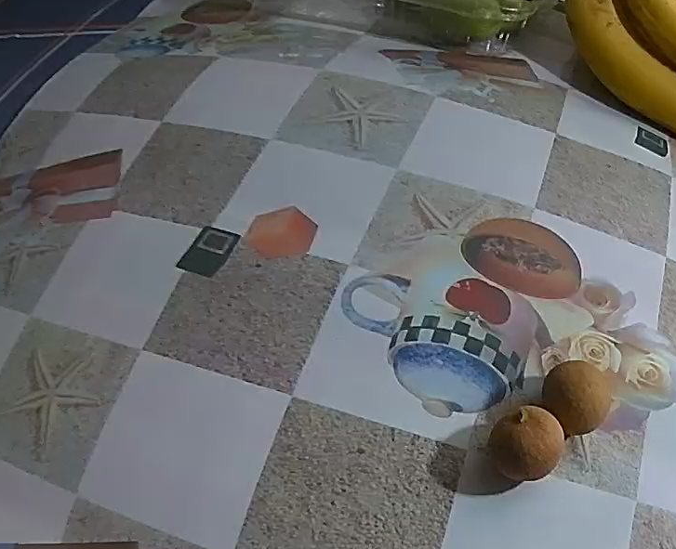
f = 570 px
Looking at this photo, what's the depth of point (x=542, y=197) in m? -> Roughly 0.264 m
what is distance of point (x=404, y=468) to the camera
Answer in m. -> Roughly 0.189 m
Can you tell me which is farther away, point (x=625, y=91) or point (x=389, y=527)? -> Point (x=625, y=91)
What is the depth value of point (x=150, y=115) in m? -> Roughly 0.310 m
